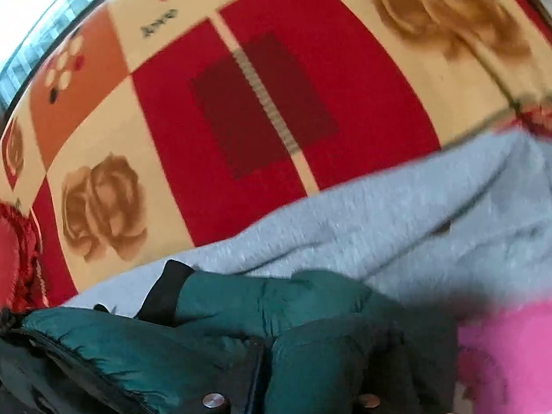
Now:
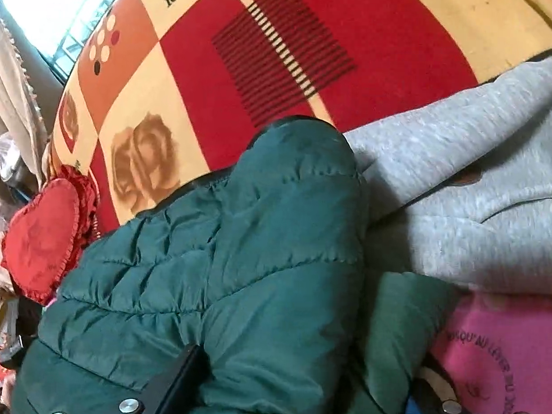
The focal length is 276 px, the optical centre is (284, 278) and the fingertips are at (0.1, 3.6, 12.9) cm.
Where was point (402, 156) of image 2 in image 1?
[397, 217]
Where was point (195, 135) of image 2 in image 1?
[168, 182]
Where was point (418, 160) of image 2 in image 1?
[410, 220]
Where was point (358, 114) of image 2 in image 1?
[339, 172]
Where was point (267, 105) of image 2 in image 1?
[247, 157]
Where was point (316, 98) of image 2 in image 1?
[299, 155]
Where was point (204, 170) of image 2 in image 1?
[177, 220]
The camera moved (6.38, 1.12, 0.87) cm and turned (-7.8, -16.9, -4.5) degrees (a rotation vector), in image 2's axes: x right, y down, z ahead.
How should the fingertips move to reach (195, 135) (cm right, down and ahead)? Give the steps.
Same point in image 1: (168, 182)
Lens distortion: significant, but it mostly cancels in the depth
Corrected for the turn = (168, 182) rotated by (7.8, 16.9, 4.5) degrees = (261, 141)
Disparity in x = 261 - 195 = 66 px
Pixels from centre = 261 - 284 = -23 px
Depth = (focal length × move right - pixels from centre × move ahead) / disparity = (276 × 6.38 - (-23) × 0.87) / 66 = (1760.88 - (-20.01)) / 66 = 1780.89 / 66 = 27.0 cm
Right of the camera ≈ -10.0 cm
Down from the camera ≈ -16.2 cm
From the fingertips = (right, down, depth) - fingertips = (-10.0, -16.2, 27.0) - (0.1, 3.6, 12.9) = (-10.1, -19.8, 14.1) cm
Would closing now pinch that exact spot? no
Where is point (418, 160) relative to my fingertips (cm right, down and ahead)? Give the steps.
Same point in image 1: (410, 220)
Lens distortion: significant, but it mostly cancels in the depth
Corrected for the turn = (410, 220) rotated by (7.8, 16.9, 4.5) degrees = (544, 178)
Disparity in x = 544 - 418 = 126 px
Pixels from centre = 544 - 284 = 260 px
Depth = (focal length × move right - pixels from centre × move ahead) / disparity = (276 × 6.38 - 260 × 0.87) / 126 = (1760.88 - 226.2) / 126 = 1534.68 / 126 = 12.2 cm
Right of the camera ≈ 7.0 cm
Down from the camera ≈ -6.2 cm
From the fingertips = (right, down, depth) - fingertips = (7.0, -6.2, 12.2) - (0.1, 3.6, 12.9) = (6.9, -9.8, -0.7) cm
Would closing now pinch that exact spot? no
